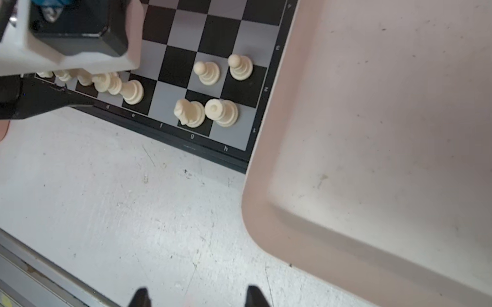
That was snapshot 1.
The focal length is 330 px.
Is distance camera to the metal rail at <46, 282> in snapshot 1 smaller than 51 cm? Yes.
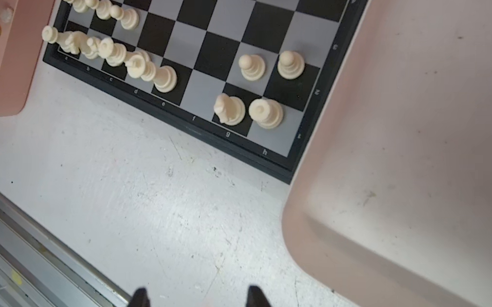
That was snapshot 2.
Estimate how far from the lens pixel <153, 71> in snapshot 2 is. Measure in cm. 21.8 cm.
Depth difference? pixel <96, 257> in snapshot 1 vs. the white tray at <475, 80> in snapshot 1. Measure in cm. 7.5 cm.
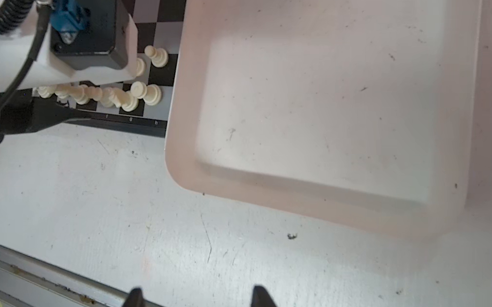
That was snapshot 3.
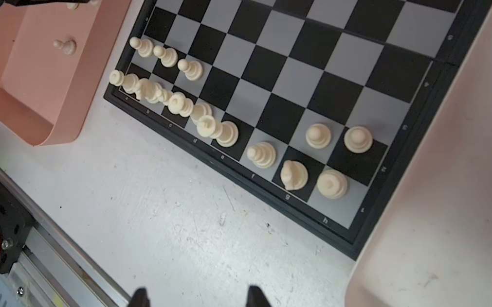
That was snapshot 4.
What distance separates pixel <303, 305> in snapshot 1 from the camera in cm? 23.6 cm.
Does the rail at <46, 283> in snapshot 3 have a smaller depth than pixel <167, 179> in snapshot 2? No.
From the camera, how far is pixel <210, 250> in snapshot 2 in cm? 24.9 cm.
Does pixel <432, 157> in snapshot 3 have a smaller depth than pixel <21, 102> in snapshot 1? No.
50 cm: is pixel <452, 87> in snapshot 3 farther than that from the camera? No.
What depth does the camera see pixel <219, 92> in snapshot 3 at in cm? 27.7 cm.
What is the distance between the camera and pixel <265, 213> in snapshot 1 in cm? 23.4 cm.
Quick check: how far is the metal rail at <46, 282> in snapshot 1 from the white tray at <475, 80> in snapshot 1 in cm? 37.1 cm.
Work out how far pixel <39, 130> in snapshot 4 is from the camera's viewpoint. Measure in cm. 33.1 cm.
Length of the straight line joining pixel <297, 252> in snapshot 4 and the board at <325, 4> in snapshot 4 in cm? 16.9 cm.
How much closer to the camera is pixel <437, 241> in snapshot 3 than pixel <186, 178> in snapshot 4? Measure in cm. 5.3 cm.
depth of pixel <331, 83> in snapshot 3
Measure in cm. 25.2 cm.
